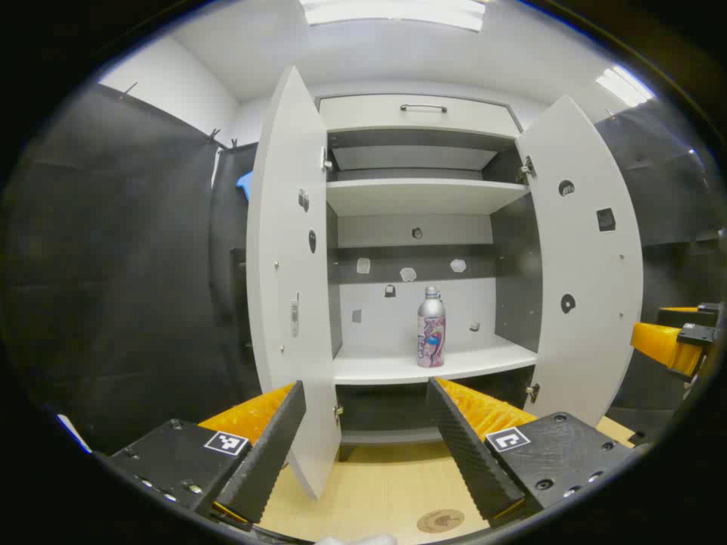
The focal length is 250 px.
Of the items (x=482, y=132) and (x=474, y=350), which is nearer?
(x=482, y=132)

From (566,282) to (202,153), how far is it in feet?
4.285

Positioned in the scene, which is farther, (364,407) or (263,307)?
(364,407)

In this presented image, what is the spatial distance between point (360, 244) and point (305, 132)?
1.394 ft

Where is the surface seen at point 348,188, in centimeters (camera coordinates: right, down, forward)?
(-3.2, -20.0, 48.2)

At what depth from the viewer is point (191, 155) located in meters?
0.698

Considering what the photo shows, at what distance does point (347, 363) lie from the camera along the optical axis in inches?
20.26

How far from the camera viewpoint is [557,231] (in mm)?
342

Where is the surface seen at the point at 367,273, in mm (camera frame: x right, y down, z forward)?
(12, 4, 683)

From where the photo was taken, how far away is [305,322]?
0.298m

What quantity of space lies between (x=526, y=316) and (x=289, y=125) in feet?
2.060

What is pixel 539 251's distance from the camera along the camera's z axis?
419 millimetres

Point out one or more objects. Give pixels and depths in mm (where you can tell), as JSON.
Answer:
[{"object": "handle", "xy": [423, 108], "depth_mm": 417}, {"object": "silver bottle", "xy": [431, 328], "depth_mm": 471}, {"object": "round cork coaster", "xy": [440, 521]}, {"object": "wooden table", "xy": [376, 484]}]

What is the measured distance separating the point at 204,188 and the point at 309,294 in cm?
89.3

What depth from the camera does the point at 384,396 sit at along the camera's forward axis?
2.106ft

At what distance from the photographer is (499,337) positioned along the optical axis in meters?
0.616

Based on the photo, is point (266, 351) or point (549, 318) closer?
point (266, 351)

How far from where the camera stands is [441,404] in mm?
113
